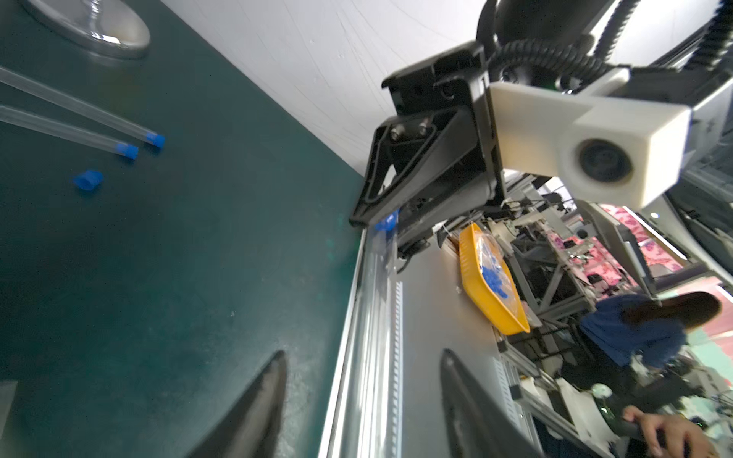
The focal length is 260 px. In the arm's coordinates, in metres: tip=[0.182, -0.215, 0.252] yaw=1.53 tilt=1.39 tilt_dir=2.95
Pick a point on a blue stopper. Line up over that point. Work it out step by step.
Blue stopper: pixel (90, 178)
Spot straight below the gripper: below the image
Offset right in the image: about -0.194 m
Offset up in the image: about 0.200 m
Image right, in the arm's axes = (cos(yaw), sin(yaw)) = (cos(1.53), sin(1.53)) = (0.041, 0.999)
Image up, in the arm's axes = (-sin(yaw), cos(yaw)) = (-0.999, 0.041)
Move = offset right * image right + offset up * image up = -0.194 * (0.041, 0.999) + 0.200 * (-0.999, 0.041) = (-0.208, -0.186) m
Target = tip + move = (0.182, -0.215) + (-0.208, -0.186) = (-0.026, -0.401) m
Distance to move = sqrt((-0.208)^2 + (-0.186)^2) = 0.279 m
Lined up before moving (within 0.02 m)? 0.279 >= 0.02, so no
